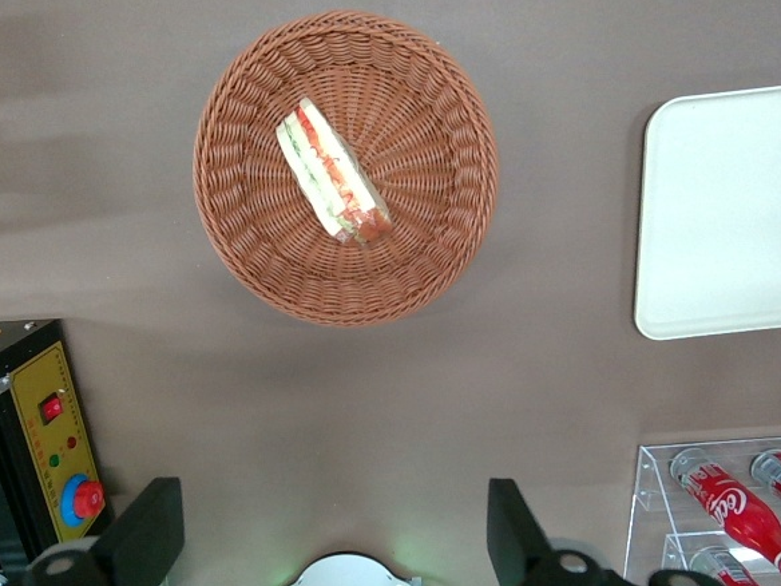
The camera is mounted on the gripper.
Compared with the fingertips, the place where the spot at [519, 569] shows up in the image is lower.
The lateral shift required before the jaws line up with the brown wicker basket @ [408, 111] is 4.5 centimetres right.
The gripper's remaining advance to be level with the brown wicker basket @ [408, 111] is 38.8 centimetres.
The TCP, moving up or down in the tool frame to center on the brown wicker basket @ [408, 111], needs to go 19.8 centimetres up.
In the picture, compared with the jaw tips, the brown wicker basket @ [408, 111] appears higher.
